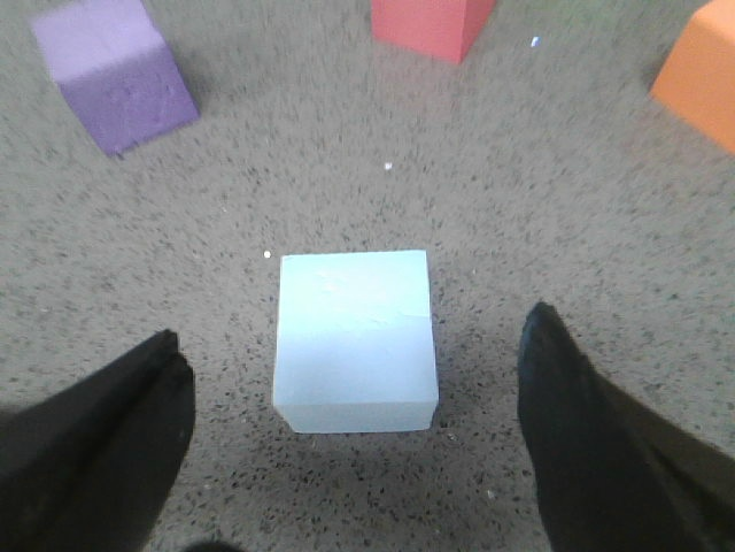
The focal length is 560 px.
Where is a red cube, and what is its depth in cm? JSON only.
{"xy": [442, 29], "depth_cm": 33.6}
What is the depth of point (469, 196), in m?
0.306
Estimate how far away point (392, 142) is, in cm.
32.7
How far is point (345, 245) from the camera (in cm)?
29.5
